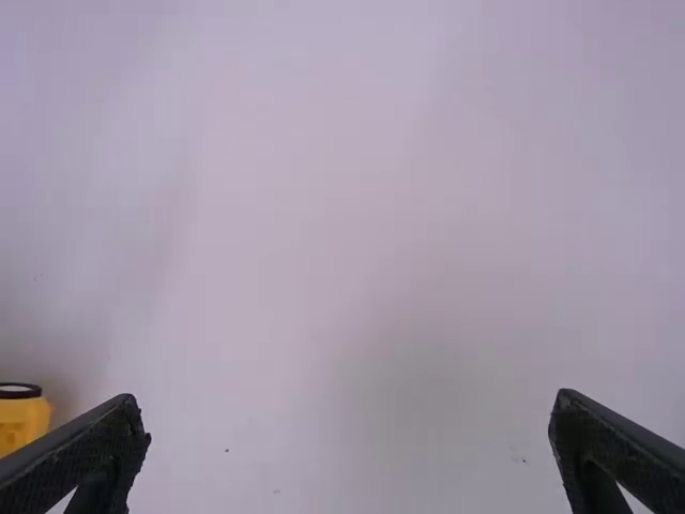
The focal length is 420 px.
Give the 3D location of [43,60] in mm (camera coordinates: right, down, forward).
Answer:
(-216, -145, 299)

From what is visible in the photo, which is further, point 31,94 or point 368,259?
point 31,94

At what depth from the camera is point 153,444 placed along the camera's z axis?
24.6 cm

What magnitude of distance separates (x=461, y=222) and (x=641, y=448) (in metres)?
0.193

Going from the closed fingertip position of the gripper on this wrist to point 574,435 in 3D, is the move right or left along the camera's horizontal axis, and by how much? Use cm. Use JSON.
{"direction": "right", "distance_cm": 4.6}

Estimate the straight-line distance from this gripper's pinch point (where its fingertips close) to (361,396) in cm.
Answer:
15.1

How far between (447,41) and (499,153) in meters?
0.084

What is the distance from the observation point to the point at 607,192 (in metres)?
0.246

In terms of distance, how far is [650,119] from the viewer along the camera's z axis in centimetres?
25.1

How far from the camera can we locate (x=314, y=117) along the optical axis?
0.890ft

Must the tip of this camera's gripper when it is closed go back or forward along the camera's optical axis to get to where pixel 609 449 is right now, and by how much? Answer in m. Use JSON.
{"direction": "back", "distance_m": 0.021}

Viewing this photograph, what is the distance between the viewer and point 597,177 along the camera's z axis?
0.248 m

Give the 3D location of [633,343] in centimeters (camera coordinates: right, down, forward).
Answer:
(16.0, 4.5, 23.0)

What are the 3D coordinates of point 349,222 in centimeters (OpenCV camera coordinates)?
(0.3, -2.4, 25.7)

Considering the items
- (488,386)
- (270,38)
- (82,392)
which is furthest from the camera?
(270,38)

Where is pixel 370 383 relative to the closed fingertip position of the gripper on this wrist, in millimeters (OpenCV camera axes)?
(15, 35, 145)

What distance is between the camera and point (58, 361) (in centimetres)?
26.1

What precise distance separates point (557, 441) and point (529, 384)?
153 mm

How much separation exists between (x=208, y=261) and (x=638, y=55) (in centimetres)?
29.7

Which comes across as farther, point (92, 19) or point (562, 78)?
point (92, 19)

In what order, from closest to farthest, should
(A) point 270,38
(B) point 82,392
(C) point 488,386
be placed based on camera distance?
(C) point 488,386, (B) point 82,392, (A) point 270,38

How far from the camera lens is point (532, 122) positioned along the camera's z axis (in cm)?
25.7

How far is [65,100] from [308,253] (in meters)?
0.208

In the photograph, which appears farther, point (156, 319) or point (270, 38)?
point (270, 38)

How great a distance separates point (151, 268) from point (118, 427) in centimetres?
19.6

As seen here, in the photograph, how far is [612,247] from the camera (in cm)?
24.0

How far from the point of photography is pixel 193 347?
0.832 feet
